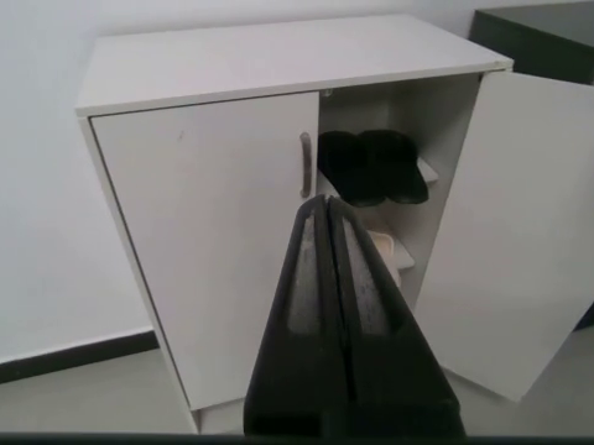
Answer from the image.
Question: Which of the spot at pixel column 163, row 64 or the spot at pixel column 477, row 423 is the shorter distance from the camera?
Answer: The nearer one is the spot at pixel column 163, row 64.

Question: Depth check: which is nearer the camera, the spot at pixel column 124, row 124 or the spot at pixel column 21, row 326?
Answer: The nearer one is the spot at pixel column 124, row 124.

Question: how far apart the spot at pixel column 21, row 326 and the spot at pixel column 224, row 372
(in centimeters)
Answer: Roughly 49.6 cm in a straight line.

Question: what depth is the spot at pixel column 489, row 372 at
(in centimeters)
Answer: That's 77.5 cm.

